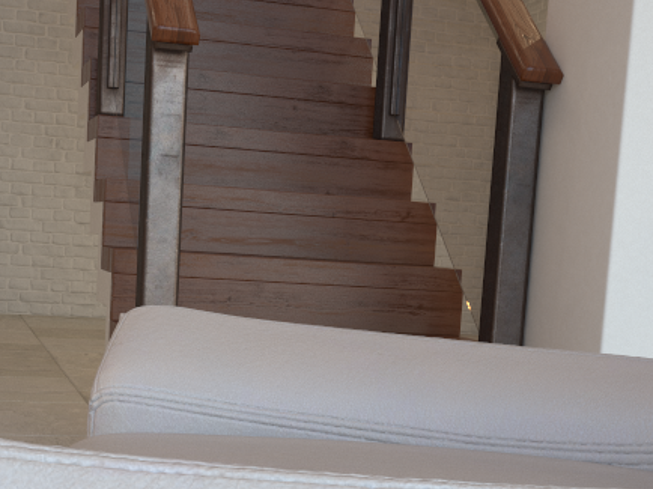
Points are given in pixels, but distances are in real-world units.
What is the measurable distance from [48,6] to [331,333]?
7.37m

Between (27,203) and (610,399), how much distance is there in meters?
7.46

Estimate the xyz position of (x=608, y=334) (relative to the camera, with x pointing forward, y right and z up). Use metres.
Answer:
(2.98, 0.64, -0.21)

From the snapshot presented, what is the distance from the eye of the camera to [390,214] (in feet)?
13.1

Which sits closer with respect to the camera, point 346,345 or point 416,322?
point 346,345

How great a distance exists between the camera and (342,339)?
52.3 inches

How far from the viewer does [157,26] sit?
3.00 m

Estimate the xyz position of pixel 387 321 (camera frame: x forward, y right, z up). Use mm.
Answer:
(3728, 173, -219)

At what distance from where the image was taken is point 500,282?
3.34m

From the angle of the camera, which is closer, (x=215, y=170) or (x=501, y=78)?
(x=501, y=78)

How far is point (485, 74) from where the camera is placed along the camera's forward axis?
3604 mm

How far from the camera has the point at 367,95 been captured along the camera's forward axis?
4484 mm

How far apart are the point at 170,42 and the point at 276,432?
196 centimetres

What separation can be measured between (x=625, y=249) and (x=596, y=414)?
1.85m

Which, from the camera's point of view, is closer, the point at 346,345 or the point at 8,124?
the point at 346,345

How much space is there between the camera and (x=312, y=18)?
4943 millimetres

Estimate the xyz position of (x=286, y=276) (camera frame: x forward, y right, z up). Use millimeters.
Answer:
(3643, -109, -90)

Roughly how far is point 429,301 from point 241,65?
129cm

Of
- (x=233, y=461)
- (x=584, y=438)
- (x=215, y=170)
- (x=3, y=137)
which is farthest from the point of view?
(x=3, y=137)

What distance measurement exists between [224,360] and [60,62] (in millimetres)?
7380

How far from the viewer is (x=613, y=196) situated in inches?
118

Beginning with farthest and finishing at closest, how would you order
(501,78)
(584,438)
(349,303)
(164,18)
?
(349,303), (501,78), (164,18), (584,438)

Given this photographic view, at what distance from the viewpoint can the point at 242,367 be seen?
126cm
